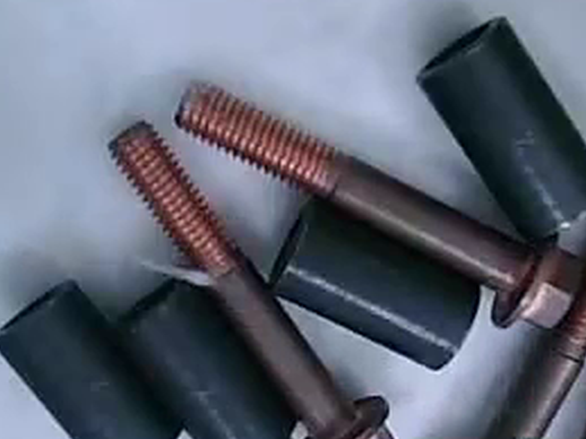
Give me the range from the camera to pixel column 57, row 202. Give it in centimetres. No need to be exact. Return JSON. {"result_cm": 19}
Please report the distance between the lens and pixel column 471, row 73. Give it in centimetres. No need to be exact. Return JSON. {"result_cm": 17}
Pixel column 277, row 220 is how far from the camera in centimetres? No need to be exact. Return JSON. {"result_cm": 19}
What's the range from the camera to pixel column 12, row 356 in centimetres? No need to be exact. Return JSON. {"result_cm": 18}
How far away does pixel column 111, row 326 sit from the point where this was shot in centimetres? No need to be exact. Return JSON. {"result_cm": 18}
